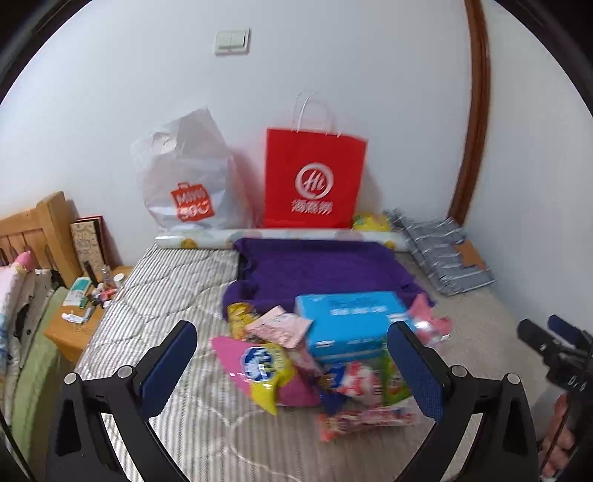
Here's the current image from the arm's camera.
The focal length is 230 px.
Q1. Tell me how far it is between point 165,268 and point 222,237. (in millimeters) Just the number.
A1. 144

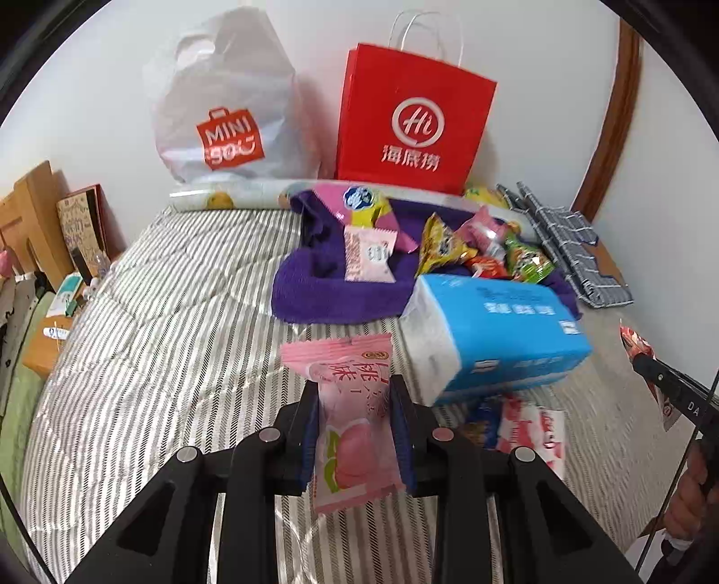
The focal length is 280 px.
Q2. Tell me how far it is between point 368,117 and point 419,86. (in millimeters) Just the number.
A2. 97

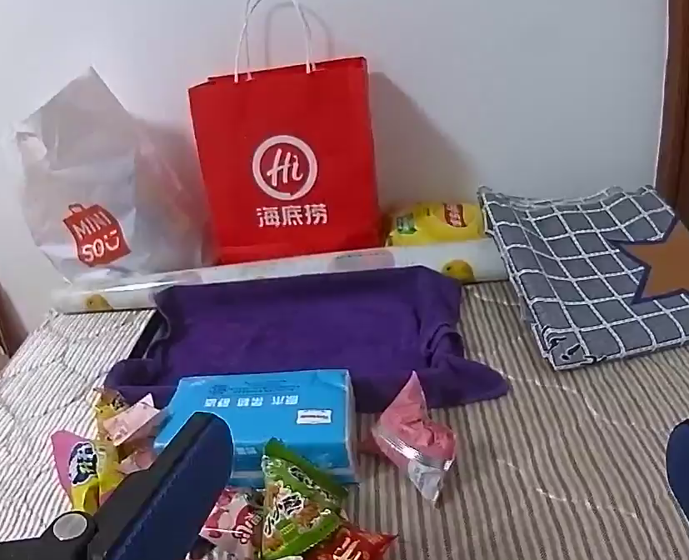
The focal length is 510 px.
Q3. Tell me how far it is between point 511,391 and point 496,235. (in millimeters) Just the number.
A3. 207

